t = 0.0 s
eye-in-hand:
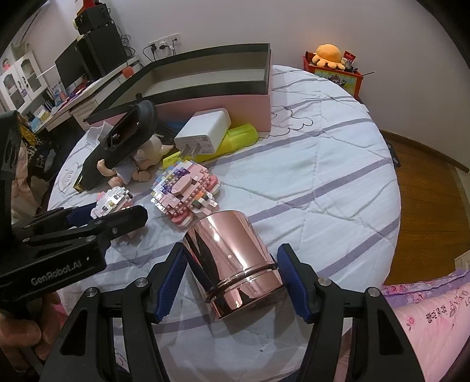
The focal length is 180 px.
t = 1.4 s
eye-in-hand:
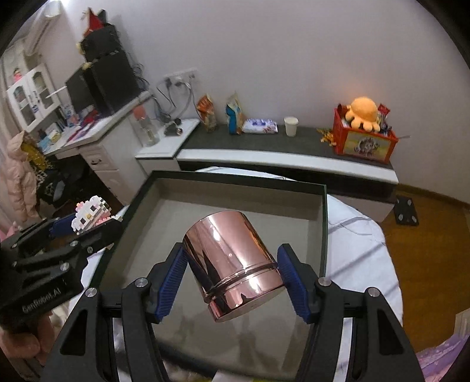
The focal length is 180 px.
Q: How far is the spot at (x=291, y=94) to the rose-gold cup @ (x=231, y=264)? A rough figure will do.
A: around 1.01 meters
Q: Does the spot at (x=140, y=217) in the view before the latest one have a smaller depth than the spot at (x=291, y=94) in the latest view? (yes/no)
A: yes
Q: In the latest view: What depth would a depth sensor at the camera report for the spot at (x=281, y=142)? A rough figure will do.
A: around 0.89 meters
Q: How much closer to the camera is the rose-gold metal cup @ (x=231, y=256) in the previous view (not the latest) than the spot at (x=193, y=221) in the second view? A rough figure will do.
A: 0.19 meters
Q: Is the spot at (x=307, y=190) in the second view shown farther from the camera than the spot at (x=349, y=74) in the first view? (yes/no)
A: no
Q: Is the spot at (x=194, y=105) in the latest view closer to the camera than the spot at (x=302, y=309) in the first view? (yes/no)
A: no
